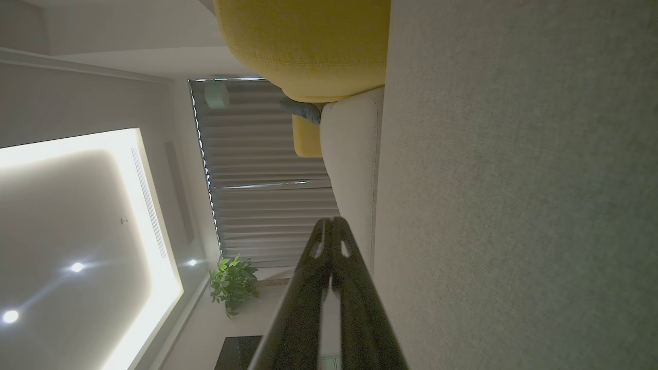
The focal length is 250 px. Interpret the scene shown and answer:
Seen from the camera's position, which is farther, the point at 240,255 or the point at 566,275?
the point at 240,255

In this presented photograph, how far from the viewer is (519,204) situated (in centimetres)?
13.5

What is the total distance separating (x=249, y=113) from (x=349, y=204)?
3318mm

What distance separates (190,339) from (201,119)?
2.957 meters

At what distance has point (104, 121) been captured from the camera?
2.336 metres

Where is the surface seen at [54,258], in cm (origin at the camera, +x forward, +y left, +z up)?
(185.8, 212.4, -40.7)

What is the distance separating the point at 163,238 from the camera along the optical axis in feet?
10.505

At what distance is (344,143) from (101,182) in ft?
8.685

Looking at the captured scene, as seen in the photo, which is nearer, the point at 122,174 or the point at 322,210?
the point at 122,174

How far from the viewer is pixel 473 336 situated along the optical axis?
178 mm

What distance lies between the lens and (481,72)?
0.513 ft

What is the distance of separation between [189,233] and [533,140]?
174.88 inches

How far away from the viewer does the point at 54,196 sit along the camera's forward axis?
1.887 meters

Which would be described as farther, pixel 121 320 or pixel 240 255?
pixel 240 255

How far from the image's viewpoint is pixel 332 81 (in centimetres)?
58.6

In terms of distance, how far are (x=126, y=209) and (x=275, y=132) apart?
81.70 inches

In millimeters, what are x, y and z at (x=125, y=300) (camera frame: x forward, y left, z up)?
(2650, 2190, -1017)

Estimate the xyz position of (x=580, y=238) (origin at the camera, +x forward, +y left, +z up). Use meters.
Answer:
(0.106, -0.109, -0.014)

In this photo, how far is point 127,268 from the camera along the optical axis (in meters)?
2.698

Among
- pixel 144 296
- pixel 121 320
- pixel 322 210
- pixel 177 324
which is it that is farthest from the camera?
pixel 322 210

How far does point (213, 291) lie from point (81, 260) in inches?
66.98

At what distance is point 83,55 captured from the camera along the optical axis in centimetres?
163.2

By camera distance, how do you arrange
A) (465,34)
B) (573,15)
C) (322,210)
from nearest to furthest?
(573,15) < (465,34) < (322,210)
